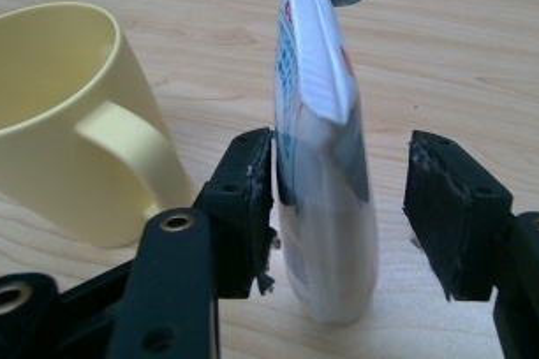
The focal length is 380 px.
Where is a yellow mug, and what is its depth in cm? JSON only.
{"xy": [51, 131], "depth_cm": 13.3}
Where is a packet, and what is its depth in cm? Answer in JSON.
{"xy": [326, 210], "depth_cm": 8.4}
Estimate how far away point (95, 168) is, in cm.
15.4
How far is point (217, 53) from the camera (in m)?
0.31
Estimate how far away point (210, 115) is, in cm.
26.6
